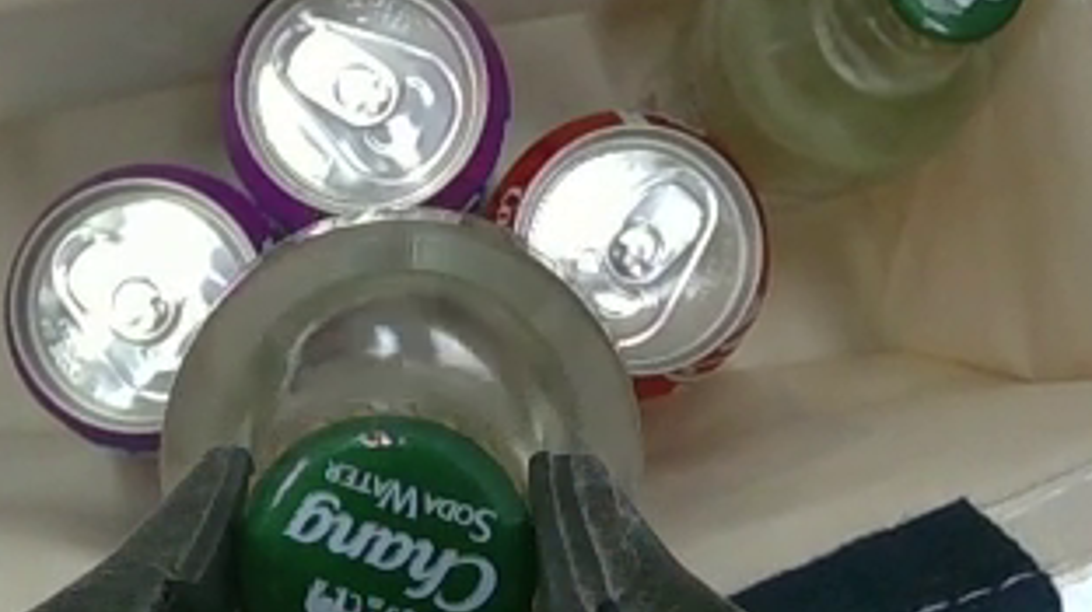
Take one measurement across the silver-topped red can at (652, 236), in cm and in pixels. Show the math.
True span ~ 6.0 cm
Edges: (563, 125), (738, 343)
Apparent span = sqrt((738 - 563)**2 + (343 - 125)**2) = 280 px
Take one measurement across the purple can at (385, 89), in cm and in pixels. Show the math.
True span ~ 6.0 cm
Edges: (226, 108), (504, 75)
Apparent span = sqrt((504 - 226)**2 + (108 - 75)**2) = 280 px
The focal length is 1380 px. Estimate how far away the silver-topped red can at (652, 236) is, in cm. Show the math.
Distance from the camera = focal length * true span / apparent span = 1380 * 6.0 / 280 = 29.6 cm
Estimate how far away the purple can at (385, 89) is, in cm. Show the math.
Distance from the camera = focal length * true span / apparent span = 1380 * 6.0 / 280 = 29.6 cm
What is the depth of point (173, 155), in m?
0.406
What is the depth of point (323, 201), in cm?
29.5
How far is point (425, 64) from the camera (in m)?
0.296
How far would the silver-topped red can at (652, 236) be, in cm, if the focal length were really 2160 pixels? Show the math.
Distance from the camera = focal length * true span / apparent span = 2160 * 6.0 / 280 = 46.3 cm
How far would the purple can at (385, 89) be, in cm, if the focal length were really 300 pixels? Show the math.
Distance from the camera = focal length * true span / apparent span = 300 * 6.0 / 280 = 6.4 cm
